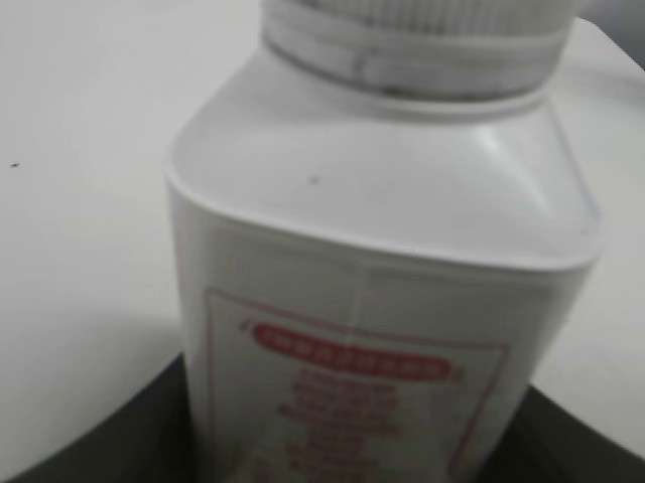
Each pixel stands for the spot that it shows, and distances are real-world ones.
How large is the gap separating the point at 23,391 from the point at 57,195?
0.08m

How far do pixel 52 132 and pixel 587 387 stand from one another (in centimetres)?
21.0

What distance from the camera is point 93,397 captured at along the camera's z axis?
0.12 metres

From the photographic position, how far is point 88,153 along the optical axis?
19.3 cm

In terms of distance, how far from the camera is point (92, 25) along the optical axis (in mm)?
291

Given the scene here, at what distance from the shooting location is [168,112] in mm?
231

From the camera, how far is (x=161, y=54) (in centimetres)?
27.9

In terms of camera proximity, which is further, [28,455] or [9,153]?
[9,153]

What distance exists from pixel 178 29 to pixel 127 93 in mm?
94

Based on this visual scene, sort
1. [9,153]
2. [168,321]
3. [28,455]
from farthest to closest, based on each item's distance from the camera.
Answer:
1. [9,153]
2. [168,321]
3. [28,455]

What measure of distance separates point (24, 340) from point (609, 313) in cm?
17.8

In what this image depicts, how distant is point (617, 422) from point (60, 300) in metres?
0.16

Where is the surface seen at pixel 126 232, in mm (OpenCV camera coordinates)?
(-64, 3, 163)

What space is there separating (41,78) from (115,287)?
0.14 metres

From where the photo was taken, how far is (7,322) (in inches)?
5.15

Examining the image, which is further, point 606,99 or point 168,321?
point 606,99

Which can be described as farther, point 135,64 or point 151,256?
point 135,64

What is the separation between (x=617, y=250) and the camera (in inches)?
7.88

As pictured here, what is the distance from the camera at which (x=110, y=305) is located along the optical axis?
0.14 m

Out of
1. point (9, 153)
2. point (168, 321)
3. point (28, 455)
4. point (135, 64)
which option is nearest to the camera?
point (28, 455)

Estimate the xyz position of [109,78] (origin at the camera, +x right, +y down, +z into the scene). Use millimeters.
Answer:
(-105, -72, 245)

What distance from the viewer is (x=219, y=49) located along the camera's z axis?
0.30 meters

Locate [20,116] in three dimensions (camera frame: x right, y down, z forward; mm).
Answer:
(-124, -45, 205)
